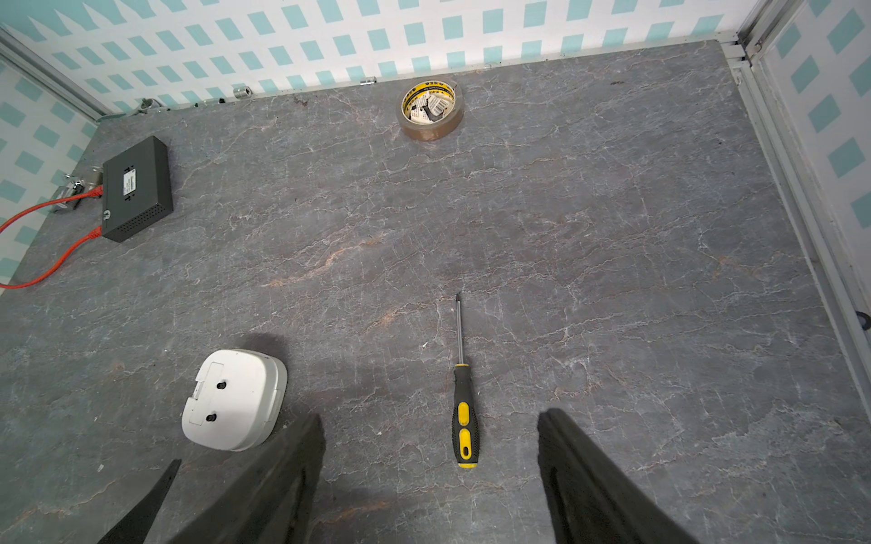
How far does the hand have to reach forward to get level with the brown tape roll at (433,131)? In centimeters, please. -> 41.9cm.
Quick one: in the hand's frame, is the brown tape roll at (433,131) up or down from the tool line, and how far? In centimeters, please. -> Up 5.0cm.
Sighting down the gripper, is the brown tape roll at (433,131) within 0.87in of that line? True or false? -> False.
